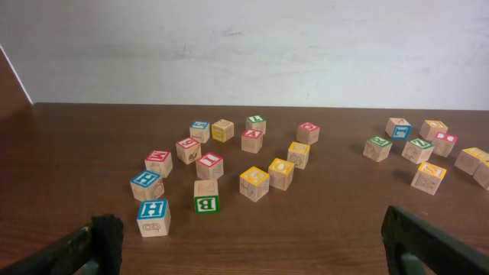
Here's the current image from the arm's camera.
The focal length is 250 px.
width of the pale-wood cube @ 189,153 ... 3.9 centimetres
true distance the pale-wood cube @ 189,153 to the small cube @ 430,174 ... 35.8 centimetres
